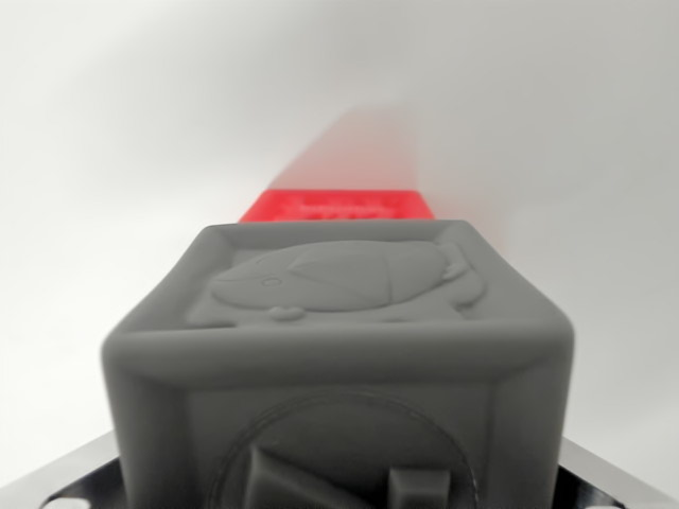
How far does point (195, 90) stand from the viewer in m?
0.176

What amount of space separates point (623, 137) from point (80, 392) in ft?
0.716

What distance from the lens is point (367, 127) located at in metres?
0.180

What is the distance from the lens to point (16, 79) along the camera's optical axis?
176mm

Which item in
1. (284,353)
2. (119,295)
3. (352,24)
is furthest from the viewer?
(119,295)

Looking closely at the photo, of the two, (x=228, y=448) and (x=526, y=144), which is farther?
(x=526, y=144)

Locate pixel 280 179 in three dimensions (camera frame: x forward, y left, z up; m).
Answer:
(0.185, 0.023, 0.026)

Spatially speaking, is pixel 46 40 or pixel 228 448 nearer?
pixel 228 448

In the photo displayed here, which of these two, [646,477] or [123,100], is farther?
[646,477]

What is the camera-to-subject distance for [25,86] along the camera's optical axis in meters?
0.176

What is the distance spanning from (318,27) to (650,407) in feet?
0.615

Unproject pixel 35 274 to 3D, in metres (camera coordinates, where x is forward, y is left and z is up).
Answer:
(0.196, 0.113, -0.006)

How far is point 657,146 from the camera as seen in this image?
0.595 ft

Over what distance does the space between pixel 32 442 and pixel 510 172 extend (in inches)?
8.33

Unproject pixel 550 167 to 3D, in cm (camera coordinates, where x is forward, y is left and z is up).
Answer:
(18.3, -6.9, 3.0)

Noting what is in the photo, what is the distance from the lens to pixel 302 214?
0.157m

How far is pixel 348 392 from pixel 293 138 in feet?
0.417

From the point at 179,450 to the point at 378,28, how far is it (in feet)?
0.470

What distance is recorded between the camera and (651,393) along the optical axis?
209mm

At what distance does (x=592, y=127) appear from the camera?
0.589 ft

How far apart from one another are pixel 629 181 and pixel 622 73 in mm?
36

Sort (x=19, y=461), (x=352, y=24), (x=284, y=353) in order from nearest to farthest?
(x=284, y=353), (x=352, y=24), (x=19, y=461)

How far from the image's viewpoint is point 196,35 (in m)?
0.171
